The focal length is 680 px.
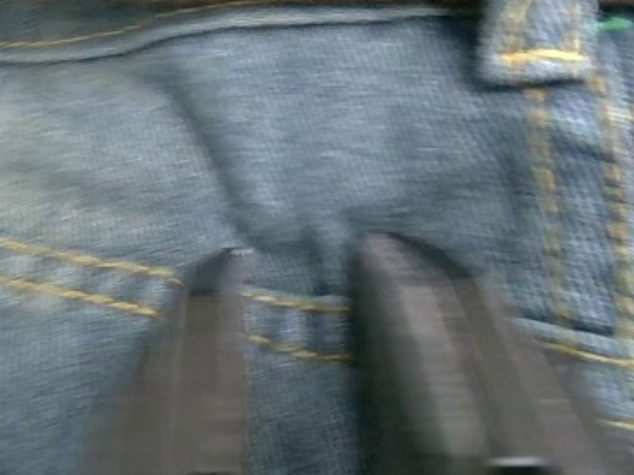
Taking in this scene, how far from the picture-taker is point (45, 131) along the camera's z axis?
0.108 meters

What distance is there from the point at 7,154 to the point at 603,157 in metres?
0.091

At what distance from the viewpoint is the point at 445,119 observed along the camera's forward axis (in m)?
0.096

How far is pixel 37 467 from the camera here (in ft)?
0.326

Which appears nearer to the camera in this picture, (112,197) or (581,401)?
(581,401)

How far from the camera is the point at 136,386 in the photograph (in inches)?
2.70

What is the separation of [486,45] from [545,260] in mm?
30

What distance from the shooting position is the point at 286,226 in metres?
0.099

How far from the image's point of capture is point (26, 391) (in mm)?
99

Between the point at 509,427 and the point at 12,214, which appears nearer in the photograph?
the point at 509,427

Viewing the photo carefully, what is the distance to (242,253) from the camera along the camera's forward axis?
100 mm

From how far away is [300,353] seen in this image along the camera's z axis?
97 mm

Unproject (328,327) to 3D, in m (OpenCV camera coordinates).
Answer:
(0.001, 0.013, 0.098)

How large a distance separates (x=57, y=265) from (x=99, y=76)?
0.032 metres

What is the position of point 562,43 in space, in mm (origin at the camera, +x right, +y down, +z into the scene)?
(32, -26, 90)

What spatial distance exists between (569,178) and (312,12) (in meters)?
0.043

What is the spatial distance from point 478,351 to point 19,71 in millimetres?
88

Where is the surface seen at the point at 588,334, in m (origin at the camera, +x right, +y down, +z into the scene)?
(0.035, 0.013, 0.090)

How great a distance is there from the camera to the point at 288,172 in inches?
3.89

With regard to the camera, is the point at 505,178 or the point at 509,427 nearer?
the point at 509,427

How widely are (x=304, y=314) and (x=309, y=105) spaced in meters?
0.030
